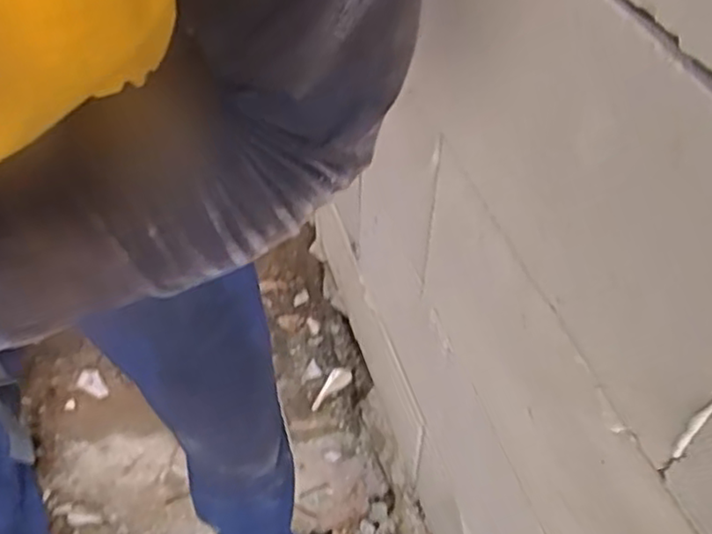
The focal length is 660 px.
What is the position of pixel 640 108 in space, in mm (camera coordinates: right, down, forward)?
(150, -80, 374)

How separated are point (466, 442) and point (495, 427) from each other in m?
0.096

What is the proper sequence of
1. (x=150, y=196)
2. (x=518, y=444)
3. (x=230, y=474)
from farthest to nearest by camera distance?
1. (x=230, y=474)
2. (x=518, y=444)
3. (x=150, y=196)

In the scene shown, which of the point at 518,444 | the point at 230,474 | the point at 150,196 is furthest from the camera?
the point at 230,474

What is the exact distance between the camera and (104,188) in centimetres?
25.7

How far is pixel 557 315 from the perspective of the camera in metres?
0.472

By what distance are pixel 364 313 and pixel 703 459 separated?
74.3 centimetres

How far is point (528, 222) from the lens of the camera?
1.640ft

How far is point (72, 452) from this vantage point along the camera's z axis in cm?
113.6

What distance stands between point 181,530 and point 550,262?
83.8cm

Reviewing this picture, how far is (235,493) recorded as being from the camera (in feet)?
2.343

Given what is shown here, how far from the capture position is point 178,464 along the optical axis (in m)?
1.128

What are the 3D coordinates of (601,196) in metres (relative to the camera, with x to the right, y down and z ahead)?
(0.148, -0.038, 0.415)

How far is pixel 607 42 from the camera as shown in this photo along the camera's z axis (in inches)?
15.49

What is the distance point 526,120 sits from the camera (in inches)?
19.15

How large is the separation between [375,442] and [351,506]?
11.6 cm

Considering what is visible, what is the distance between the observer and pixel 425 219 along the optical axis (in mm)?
716

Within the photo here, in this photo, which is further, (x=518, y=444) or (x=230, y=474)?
(x=230, y=474)

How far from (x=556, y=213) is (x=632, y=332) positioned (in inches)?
3.92

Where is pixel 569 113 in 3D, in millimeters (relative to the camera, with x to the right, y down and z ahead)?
(131, -89, 433)

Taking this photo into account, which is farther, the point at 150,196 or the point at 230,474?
the point at 230,474

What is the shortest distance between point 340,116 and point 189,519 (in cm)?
94.5
